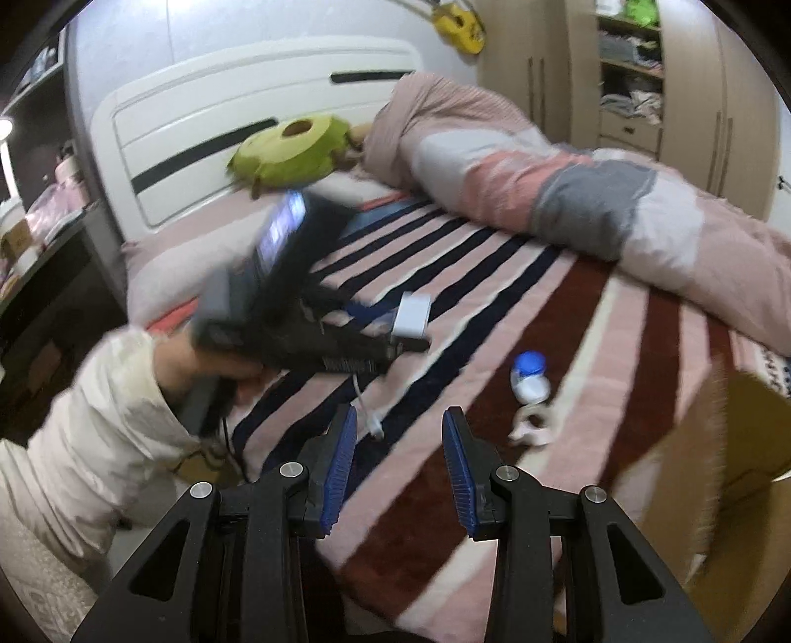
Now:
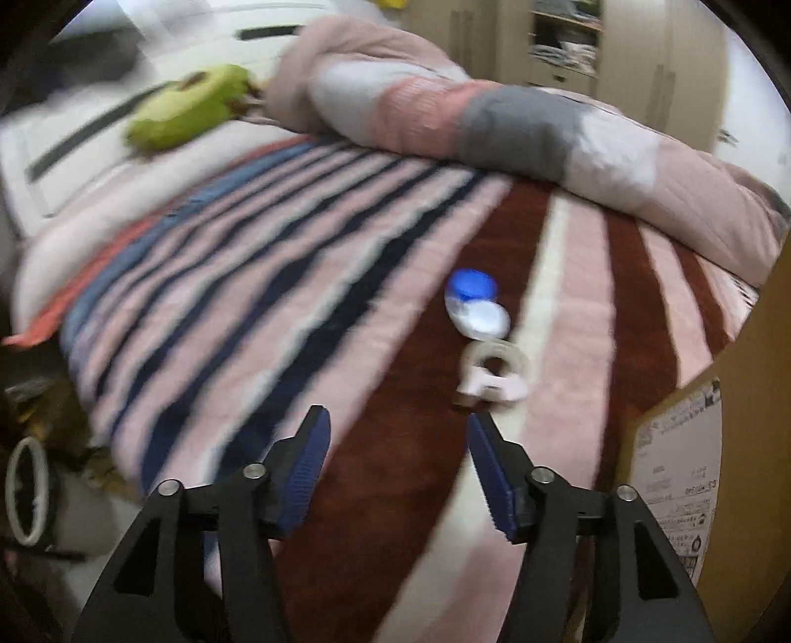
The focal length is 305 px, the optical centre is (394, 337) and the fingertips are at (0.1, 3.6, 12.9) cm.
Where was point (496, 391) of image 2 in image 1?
[531, 437]
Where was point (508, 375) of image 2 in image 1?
[542, 427]
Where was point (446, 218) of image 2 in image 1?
[520, 304]
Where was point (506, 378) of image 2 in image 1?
[540, 429]
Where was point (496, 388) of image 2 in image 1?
[532, 435]
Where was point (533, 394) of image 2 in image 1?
[556, 442]
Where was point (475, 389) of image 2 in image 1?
[519, 435]
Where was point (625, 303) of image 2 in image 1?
[641, 381]
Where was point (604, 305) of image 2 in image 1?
[624, 382]
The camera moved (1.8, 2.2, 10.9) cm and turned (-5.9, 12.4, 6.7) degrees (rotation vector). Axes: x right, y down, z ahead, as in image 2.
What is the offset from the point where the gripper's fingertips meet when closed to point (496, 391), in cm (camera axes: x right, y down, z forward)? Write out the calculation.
In image 1: (531, 437)
Lens distortion: too large to triangulate
Depth ~ 17.0 cm
Right of the camera ~ 6.0 cm
Down from the camera ~ 3.2 cm
Offset = (right, down, depth) - fingertips = (6.0, 3.2, 17.0) - (0.1, 3.6, 12.9) = (5.9, -0.4, 4.1) cm
Between the fingers? no
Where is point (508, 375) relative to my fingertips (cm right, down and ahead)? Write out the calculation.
In image 1: (542, 427)
Lens distortion: too large to triangulate
Depth ~ 17.5 cm
Right of the camera ~ 6.9 cm
Down from the camera ~ 2.3 cm
Offset = (right, down, depth) - fingertips = (6.9, 2.3, 17.5) - (0.1, 3.6, 12.9) = (6.8, -1.3, 4.6) cm
Between the fingers? no
